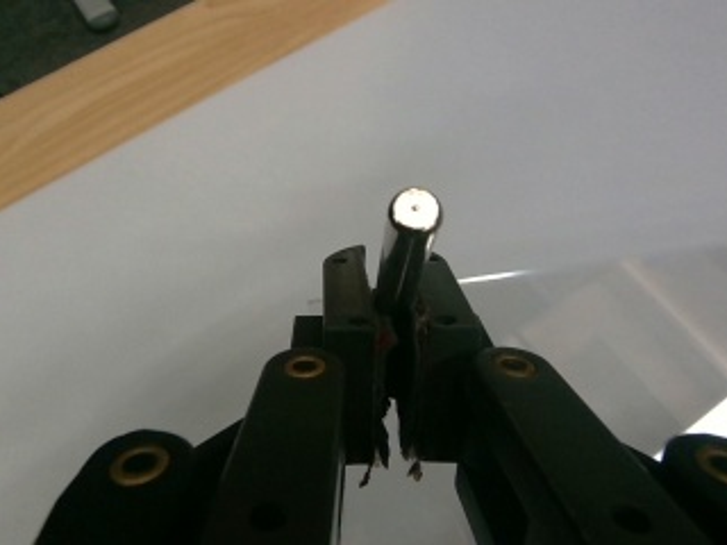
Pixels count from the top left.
### Is the spot at pixel (x=664, y=162) out past 10 cm from the camera?
Yes.

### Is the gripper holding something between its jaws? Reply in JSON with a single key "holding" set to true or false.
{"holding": true}

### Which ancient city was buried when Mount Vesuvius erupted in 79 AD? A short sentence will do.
The Roman city of Pompeii was buried by the eruption.

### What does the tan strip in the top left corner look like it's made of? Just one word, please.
Wood

### At what distance from the camera does the metal standoff at (x=410, y=244) appear? Give it in cm. Leave out the unit.
7.8

### Which of the spot at pixel (x=110, y=182) and the spot at pixel (x=460, y=323) is the camera farther from?
spot at pixel (x=110, y=182)

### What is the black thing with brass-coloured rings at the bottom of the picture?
It is a robotic gripper with two jaws.

### Between the metal standoff at (x=410, y=244) and the spot at pixel (x=673, y=30), what's the distance? Give it in cm. Leave out the unit.
25.0

